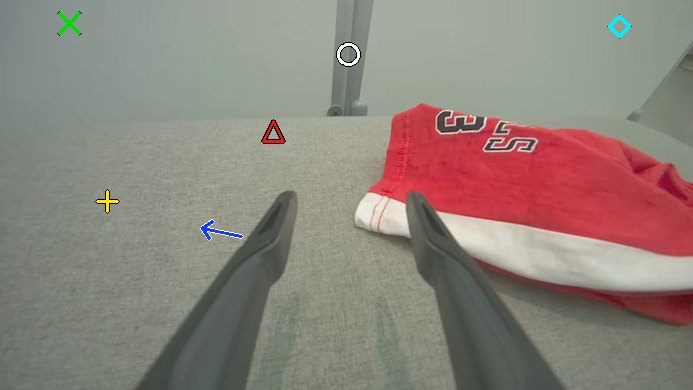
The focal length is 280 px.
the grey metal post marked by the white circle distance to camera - 21 in
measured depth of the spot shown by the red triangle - 11 in
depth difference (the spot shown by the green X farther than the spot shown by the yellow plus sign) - 9 in
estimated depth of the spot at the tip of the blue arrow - 7 in
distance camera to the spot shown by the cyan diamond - 24 in
